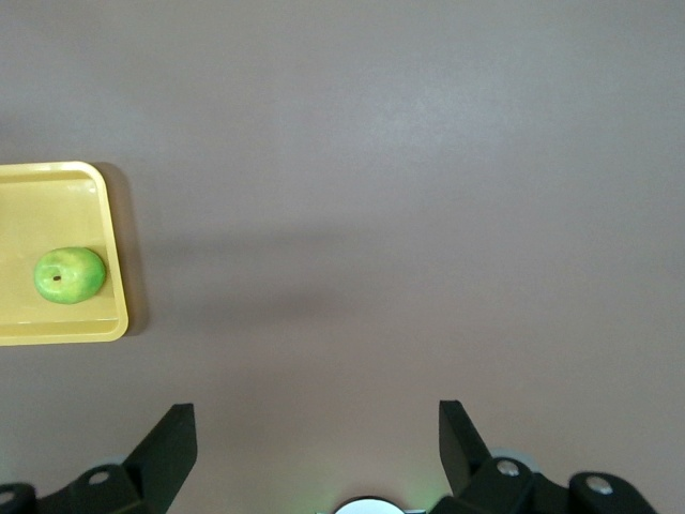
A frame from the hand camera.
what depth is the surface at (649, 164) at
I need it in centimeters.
About 56.2 cm.
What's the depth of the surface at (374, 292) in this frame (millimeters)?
About 616 mm.
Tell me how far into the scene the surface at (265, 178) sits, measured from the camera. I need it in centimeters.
About 58.6 cm.
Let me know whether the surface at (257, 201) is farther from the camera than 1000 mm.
No.
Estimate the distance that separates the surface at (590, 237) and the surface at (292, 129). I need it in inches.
About 17.6 in.
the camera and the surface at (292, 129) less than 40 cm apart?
No.
